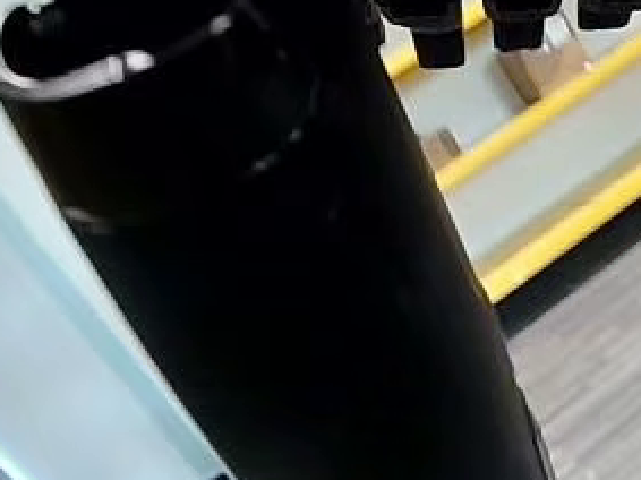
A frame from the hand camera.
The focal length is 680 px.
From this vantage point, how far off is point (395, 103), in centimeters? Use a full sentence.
Seen from the camera, point (395, 103) lies at a depth of 6.8 cm.
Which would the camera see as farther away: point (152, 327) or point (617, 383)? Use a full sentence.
Between point (617, 383) and point (152, 327), the one that lies farther from the camera is point (617, 383).
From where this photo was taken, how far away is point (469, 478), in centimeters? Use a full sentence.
From the viewpoint of this photo, point (469, 478) is 7.5 cm away.
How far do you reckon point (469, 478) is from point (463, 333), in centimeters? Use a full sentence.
The 3D distance between point (469, 478) and point (463, 333) comes to 1.7 cm.
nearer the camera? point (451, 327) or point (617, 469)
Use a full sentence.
Between point (451, 327) and point (617, 469), the lens is nearest to point (451, 327).
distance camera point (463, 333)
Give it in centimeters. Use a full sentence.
The distance between the camera and point (463, 333) comes out to 7.2 cm.
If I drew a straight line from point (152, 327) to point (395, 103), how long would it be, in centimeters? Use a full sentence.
The estimated distance from point (395, 103) to point (152, 327) is 3.2 cm.
